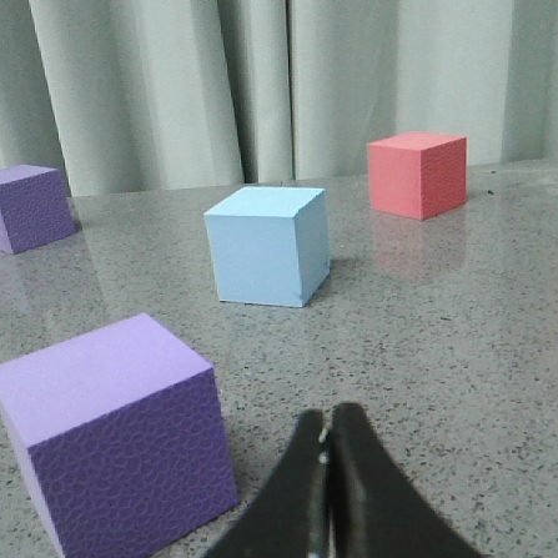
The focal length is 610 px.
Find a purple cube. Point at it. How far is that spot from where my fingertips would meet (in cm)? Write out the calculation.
Where the fingertips would meet: pixel (341, 453), depth ≈ 11.7 cm
Purple cube: pixel (111, 411), depth ≈ 19.0 cm
Forward = object depth − fingertip depth = 19.0 − 11.7 = 7.3 cm
Right of the fingertips ≈ -6.9 cm
Down from the fingertips ≈ 0.7 cm
Straight-line distance = √(forward² + right² + down²) = √(7.3² + (-6.9)² + 0.7²) = 10.1 cm
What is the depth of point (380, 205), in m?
0.551
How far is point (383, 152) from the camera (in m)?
0.526
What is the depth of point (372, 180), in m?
0.549
